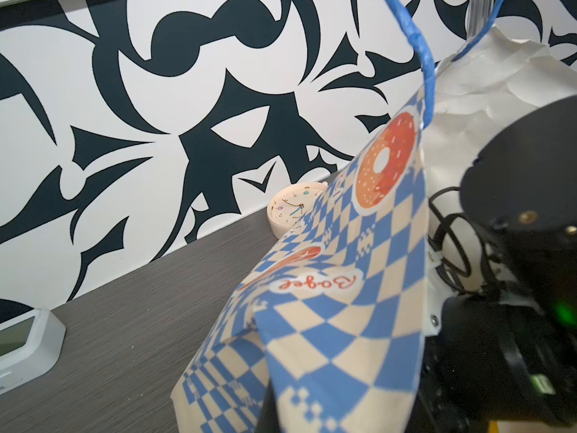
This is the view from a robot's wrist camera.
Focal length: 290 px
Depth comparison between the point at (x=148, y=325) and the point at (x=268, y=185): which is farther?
point at (x=268, y=185)
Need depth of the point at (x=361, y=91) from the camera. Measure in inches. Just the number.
24.6
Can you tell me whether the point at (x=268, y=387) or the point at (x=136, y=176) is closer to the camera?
point at (x=268, y=387)
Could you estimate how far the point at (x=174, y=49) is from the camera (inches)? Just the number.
17.6
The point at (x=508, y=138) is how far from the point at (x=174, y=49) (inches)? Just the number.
19.2
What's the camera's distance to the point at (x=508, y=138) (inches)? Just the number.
3.8
